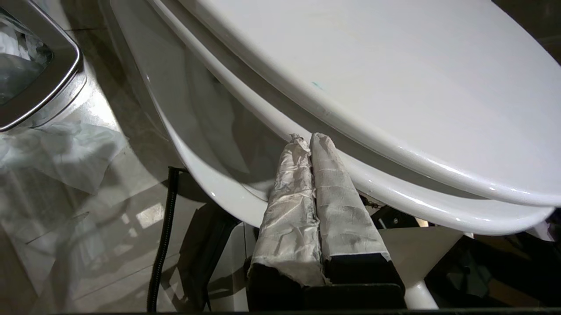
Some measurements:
What distance is point (118,53) from the camera at? (in metres) Roughly is fine.
=> 0.70
Say whether point (204,214) is located less than 0.5 m from the camera that shot this.
=> nope
Does the toilet bowl at (193,144) appear deeper in the image than point (110,40)?
=> nope
Seen from the camera, which is farther off, point (154,265) or point (97,111)?
=> point (154,265)
